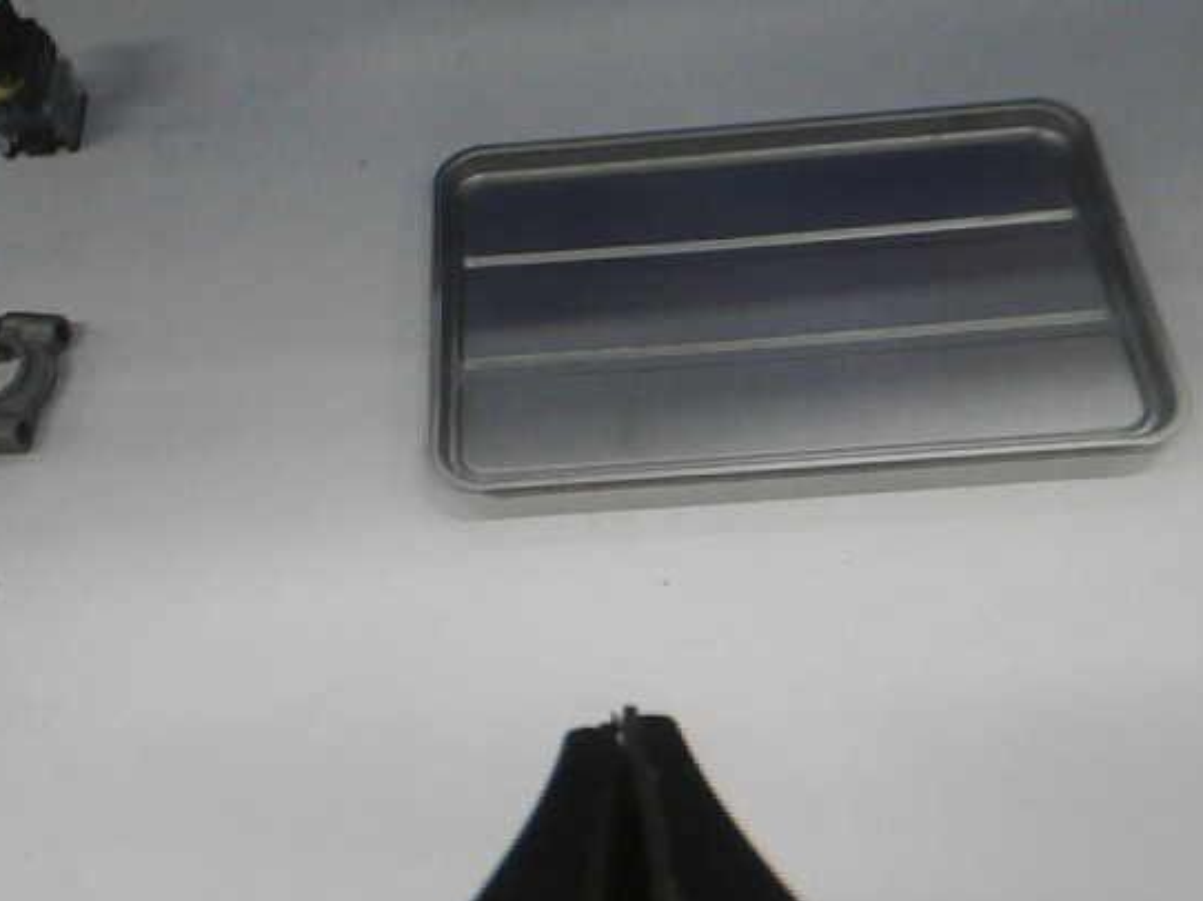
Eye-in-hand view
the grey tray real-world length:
0.235m
